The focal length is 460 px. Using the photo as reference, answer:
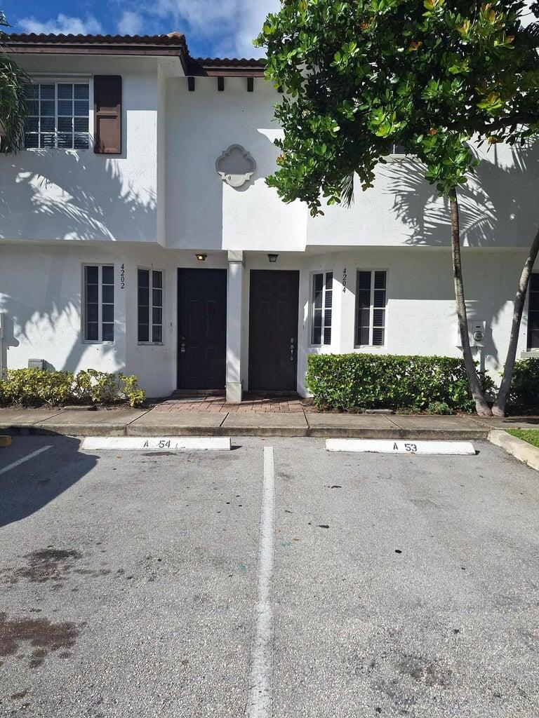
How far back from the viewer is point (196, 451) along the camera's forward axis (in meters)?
6.21

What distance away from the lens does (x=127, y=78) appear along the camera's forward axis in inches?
328

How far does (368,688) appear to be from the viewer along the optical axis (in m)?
2.16

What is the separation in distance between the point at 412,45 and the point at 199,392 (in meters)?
7.06

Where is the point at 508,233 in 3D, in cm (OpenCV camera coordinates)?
(429, -226, 828)

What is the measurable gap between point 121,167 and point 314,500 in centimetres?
696

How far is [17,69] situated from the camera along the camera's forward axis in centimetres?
784

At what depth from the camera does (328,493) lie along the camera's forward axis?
4734 millimetres

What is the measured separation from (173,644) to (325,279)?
787cm

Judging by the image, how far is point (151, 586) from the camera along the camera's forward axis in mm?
3018

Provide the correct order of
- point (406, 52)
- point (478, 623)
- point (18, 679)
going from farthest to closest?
point (406, 52)
point (478, 623)
point (18, 679)

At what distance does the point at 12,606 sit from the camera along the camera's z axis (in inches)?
110

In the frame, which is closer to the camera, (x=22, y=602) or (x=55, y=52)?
(x=22, y=602)

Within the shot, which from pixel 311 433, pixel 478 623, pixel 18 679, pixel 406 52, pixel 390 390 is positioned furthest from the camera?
pixel 390 390

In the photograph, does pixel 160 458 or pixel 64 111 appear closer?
pixel 160 458

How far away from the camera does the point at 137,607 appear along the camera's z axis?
2.78 metres

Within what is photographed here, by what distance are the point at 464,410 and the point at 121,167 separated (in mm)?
7604

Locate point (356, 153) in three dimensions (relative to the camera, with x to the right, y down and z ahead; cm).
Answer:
(117, -275, 617)

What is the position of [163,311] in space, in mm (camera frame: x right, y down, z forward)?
(-2254, -1011, 9836)

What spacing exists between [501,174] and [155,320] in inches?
284

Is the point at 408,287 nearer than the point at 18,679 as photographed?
No

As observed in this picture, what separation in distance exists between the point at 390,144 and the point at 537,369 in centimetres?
502

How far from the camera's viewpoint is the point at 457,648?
2.45m
